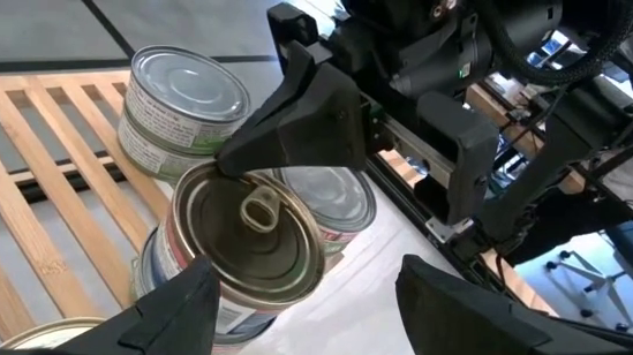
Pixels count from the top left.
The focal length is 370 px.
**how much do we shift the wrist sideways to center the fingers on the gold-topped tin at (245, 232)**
left: 2.4 cm

